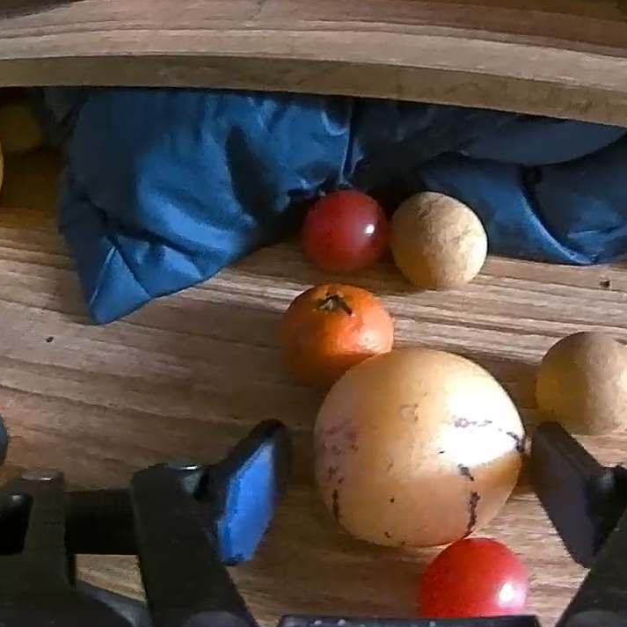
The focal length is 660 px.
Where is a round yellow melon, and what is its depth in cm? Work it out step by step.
Location: (419, 443)
Opposite edges: (313, 428), (521, 470)
Span in pixels = sqrt((521 - 313)^2 + (470 - 428)^2) = 212 px
Real span ≈ 4.6 cm
Distance from the camera = focal length * real span / span in pixels = 660 * 4.6 / 212 = 14.3 cm
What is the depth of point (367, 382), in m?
0.139
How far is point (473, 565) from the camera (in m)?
0.131
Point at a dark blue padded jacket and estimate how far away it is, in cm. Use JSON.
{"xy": [190, 194], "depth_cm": 18.2}
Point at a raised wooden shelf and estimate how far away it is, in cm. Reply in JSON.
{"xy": [401, 43], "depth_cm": 15.9}
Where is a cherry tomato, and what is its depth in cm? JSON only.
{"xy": [474, 575], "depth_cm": 12.9}
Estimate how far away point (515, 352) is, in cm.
18.3
